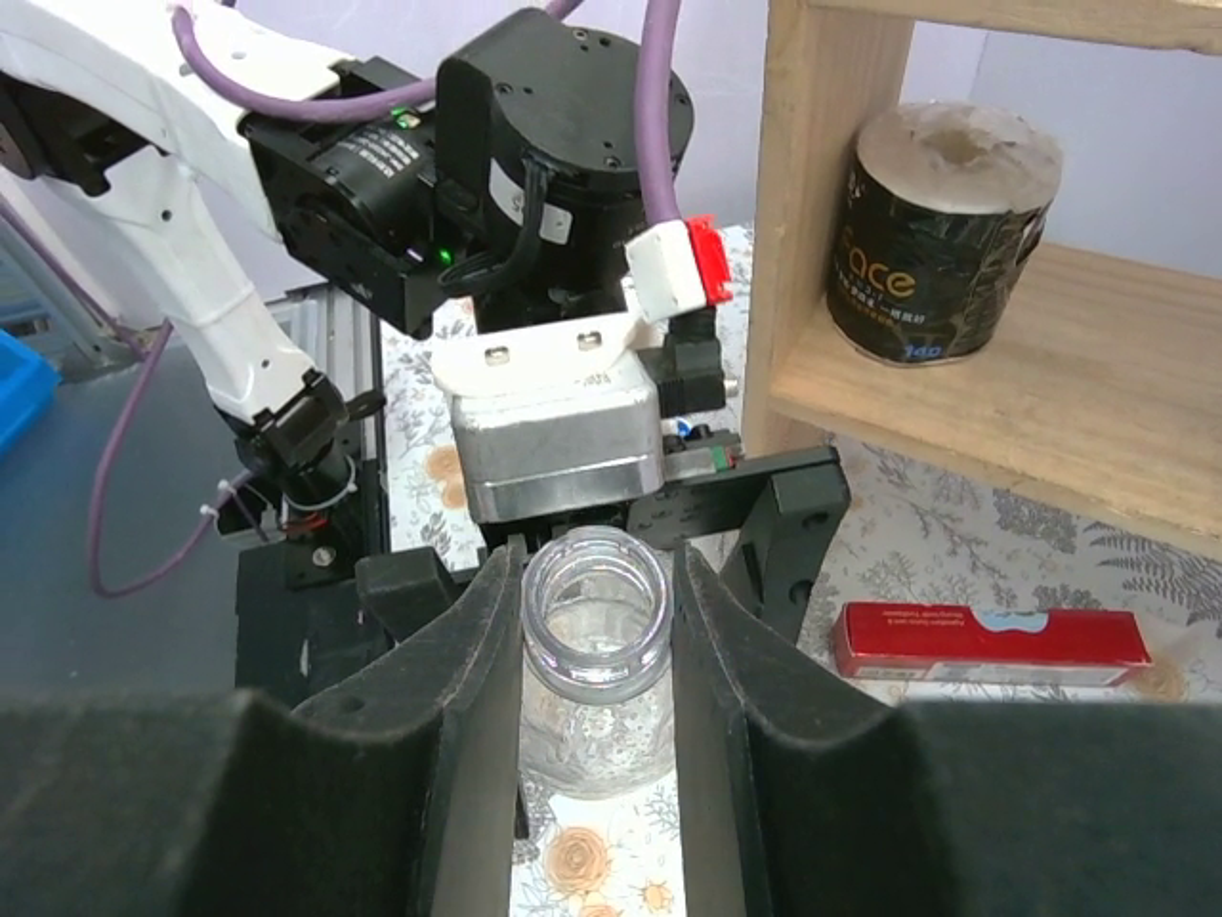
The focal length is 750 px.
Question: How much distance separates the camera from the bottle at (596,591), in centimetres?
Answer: 15.1 cm

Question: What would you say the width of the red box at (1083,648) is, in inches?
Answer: 1.9 in

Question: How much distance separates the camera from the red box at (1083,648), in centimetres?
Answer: 48.1 cm

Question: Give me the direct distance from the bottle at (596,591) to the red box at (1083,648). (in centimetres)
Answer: 46.1 cm

